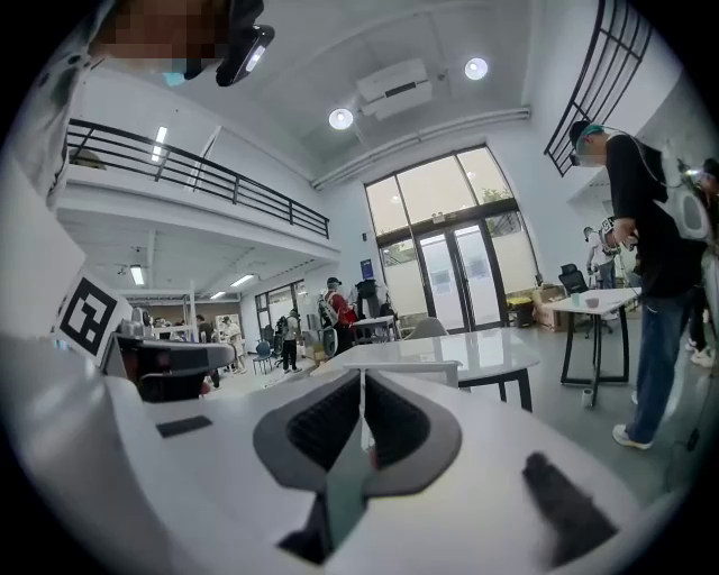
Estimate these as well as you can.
Give the depth of point (254, 201) relative to the camera. Round it. Answer in a sentence.
Relative to the camera, point (254, 201) sits at a depth of 277 cm.
What is the true 3D distance from point (299, 229) to point (210, 256)? Round it. Answer in a sentence.
The distance of point (299, 229) from point (210, 256) is about 209 cm.
Looking at this photo, what's the depth of point (394, 303)? Round it. Answer in a sentence.
In this image, the depth of point (394, 303) is roughly 426 cm.
Which is the more faraway one, point (210, 256) or point (243, 306)? Answer in a sentence.
Of point (210, 256) and point (243, 306), the camera is farther from point (243, 306).
Please report the distance between the lens and point (270, 144). Round it. Answer in a sentence.
By my estimate, point (270, 144) is 323 cm from the camera.
Are the camera and point (416, 135) more than 100 cm apart?
yep
Can you tell how far point (299, 229) is from the camera? Round it. Answer in a sentence.
From where the picture was taken, point (299, 229) is about 346 cm away.
